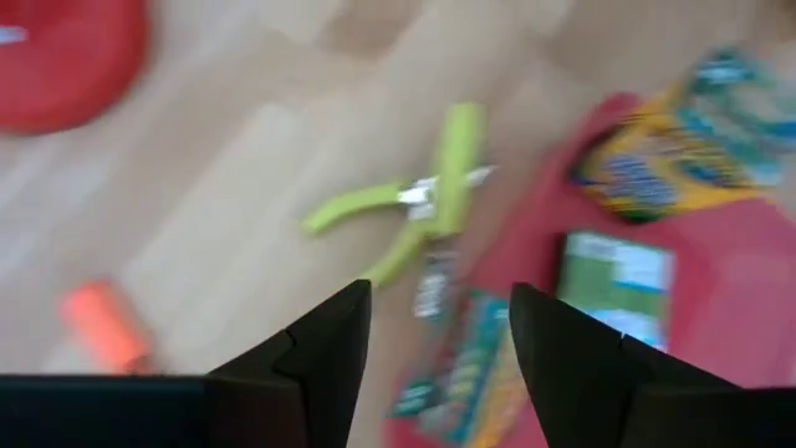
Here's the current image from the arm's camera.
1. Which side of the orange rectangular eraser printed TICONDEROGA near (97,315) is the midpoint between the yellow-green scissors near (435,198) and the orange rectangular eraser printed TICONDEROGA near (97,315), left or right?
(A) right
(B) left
(A) right
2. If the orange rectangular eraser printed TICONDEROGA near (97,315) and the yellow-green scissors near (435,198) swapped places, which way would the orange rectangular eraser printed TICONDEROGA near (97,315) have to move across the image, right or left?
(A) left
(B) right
(B) right
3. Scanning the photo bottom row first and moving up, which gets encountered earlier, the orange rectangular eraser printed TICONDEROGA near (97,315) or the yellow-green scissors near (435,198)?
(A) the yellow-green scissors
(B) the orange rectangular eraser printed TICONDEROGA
(B) the orange rectangular eraser printed TICONDEROGA
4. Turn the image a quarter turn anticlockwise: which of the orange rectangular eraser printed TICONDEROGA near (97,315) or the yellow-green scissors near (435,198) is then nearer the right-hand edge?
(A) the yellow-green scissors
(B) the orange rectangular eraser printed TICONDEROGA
(B) the orange rectangular eraser printed TICONDEROGA
